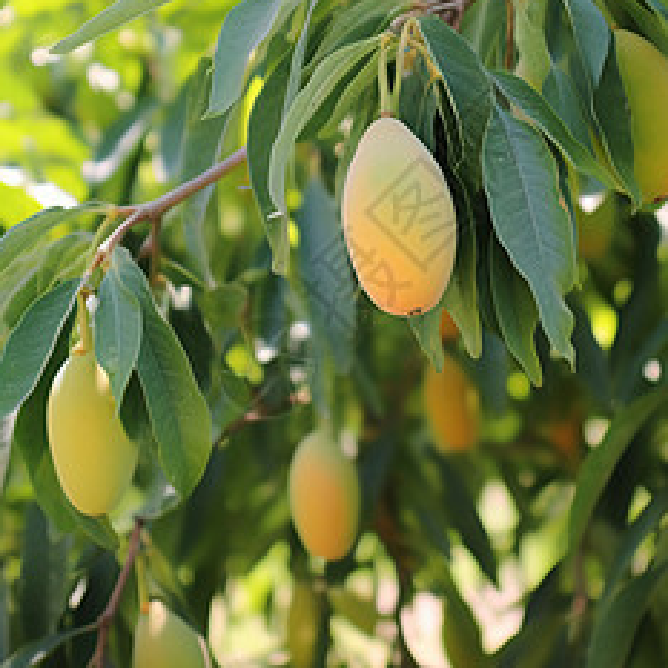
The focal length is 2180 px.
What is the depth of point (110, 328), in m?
1.209
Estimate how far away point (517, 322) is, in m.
1.202
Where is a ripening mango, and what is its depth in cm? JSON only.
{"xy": [399, 219], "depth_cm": 111.2}
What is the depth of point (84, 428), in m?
1.215
